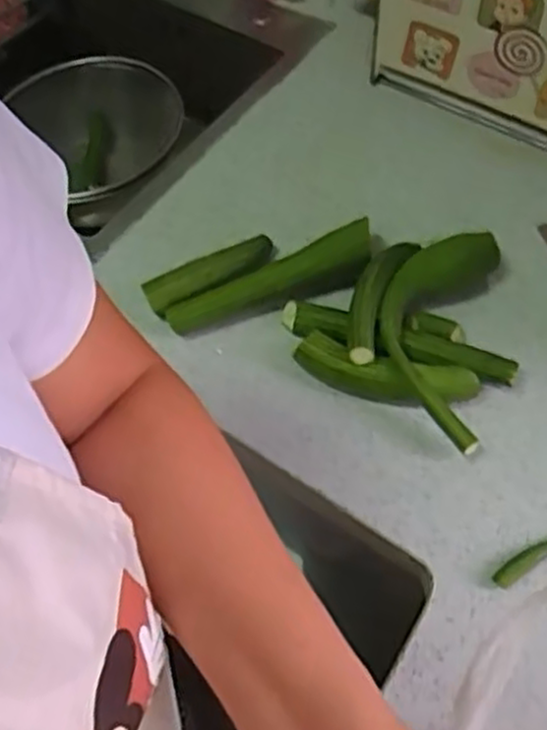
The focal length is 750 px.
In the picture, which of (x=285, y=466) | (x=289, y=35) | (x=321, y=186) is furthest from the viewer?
(x=289, y=35)

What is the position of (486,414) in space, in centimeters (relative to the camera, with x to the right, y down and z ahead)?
(17.6, 3.9, 62.9)

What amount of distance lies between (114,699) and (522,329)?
49.9 centimetres

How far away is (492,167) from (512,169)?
20 millimetres

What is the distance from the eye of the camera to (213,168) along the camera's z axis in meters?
0.772

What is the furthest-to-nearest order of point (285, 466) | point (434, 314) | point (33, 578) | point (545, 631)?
point (434, 314), point (285, 466), point (545, 631), point (33, 578)

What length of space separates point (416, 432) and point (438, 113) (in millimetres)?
387

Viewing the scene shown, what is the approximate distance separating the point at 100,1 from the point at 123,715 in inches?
38.09

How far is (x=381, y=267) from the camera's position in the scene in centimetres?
64.3

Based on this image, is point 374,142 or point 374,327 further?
point 374,142

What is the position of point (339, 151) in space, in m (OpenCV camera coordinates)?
(0.071, -0.230, 0.784)

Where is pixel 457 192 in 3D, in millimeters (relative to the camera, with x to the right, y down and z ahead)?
(187, -176, 748)

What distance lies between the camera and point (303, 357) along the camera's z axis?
63.6 cm

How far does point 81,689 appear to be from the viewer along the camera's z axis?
26.6 centimetres

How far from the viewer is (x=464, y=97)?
2.539 feet

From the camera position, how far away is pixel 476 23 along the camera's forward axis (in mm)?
686

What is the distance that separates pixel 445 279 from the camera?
668 millimetres

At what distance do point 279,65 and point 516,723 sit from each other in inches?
28.27

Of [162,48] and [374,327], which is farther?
[162,48]

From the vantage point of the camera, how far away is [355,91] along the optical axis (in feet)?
2.782

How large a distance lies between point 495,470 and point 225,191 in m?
0.375

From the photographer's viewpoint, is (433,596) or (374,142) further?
(374,142)

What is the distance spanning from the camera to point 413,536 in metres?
0.580
